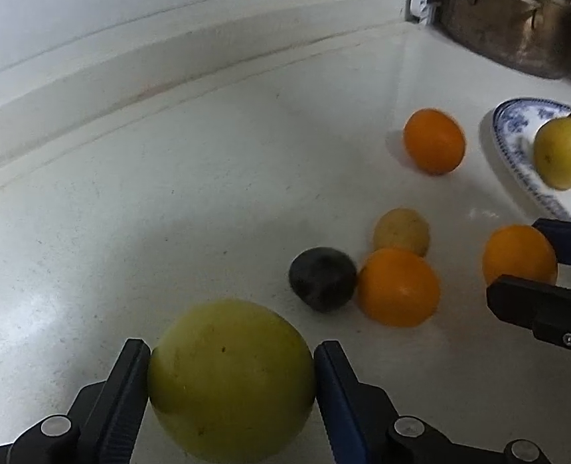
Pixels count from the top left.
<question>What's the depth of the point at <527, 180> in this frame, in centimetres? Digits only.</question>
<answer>22.2</answer>
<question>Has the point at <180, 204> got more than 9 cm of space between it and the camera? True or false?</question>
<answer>true</answer>
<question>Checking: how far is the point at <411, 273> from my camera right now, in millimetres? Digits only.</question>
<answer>151</answer>
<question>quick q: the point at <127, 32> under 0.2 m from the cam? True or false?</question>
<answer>false</answer>
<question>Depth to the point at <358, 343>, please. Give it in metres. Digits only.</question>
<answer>0.160</answer>
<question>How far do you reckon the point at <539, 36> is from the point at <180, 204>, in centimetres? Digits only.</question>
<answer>42.8</answer>
